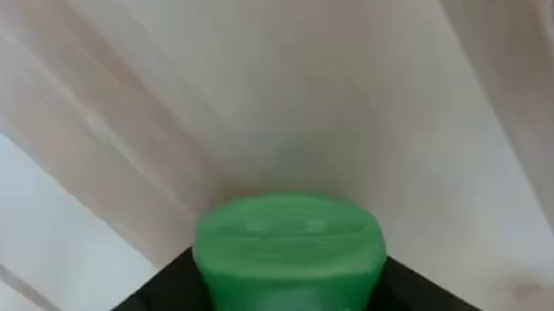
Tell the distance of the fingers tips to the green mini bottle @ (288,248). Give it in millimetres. 29 mm
